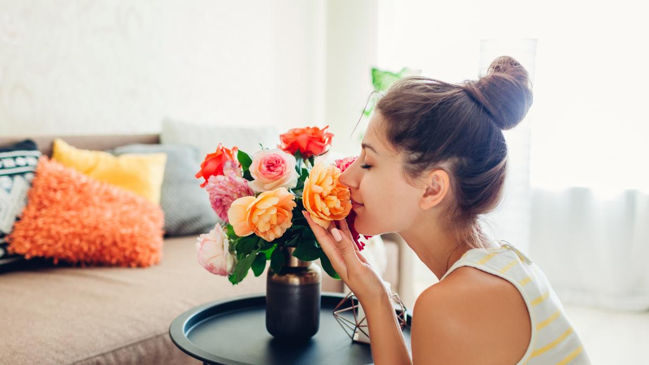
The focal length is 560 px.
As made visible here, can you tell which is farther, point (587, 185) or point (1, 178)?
point (587, 185)

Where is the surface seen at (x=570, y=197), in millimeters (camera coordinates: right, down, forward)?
(1407, 84, 3217)

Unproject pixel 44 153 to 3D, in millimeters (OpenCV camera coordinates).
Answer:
(-1090, -114, 2186)

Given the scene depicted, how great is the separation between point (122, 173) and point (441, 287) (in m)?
1.61

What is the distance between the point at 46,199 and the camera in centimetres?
191

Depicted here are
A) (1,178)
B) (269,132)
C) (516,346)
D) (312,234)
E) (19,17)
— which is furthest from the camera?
(269,132)

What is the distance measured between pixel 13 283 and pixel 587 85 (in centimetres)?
291

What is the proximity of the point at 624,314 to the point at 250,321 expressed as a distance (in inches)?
99.0

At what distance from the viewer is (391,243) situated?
8.90ft

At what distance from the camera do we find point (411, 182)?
3.46ft

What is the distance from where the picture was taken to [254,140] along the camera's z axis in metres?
2.79

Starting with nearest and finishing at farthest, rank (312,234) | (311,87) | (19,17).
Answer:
(312,234) < (19,17) < (311,87)

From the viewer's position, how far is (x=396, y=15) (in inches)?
149

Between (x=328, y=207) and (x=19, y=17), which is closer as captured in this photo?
(x=328, y=207)

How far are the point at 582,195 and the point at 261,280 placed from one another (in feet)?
6.78

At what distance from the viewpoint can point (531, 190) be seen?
3307 mm

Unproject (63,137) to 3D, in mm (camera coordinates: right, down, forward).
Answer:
(-1067, -183, 2293)

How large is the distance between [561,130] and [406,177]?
2.48 meters

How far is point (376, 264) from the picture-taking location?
7.88ft

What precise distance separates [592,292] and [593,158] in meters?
0.77

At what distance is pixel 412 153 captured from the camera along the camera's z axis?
40.9 inches

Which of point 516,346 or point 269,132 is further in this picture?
point 269,132

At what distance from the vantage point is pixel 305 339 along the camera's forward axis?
125 cm
